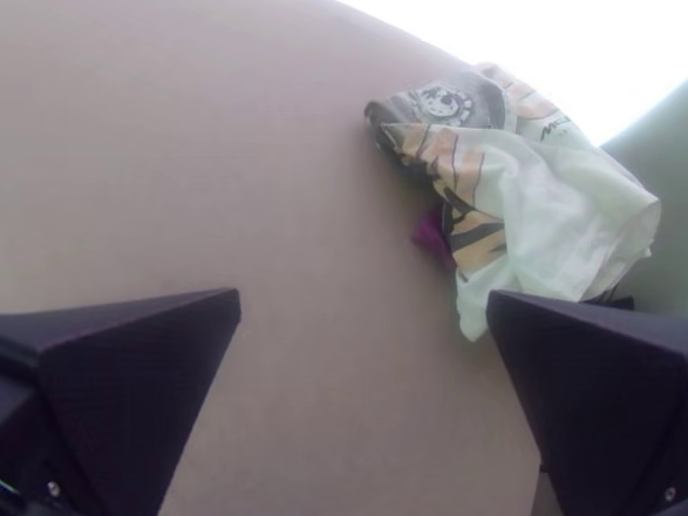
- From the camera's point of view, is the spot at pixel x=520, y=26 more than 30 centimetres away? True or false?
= true
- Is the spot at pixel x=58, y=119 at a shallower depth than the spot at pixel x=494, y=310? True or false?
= false
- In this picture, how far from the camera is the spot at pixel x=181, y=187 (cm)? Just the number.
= 30.5
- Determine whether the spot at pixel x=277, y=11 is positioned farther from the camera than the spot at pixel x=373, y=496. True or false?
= true
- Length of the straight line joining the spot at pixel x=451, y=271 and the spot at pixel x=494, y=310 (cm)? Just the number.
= 26.4
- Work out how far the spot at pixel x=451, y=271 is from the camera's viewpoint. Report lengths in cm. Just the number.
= 36.2
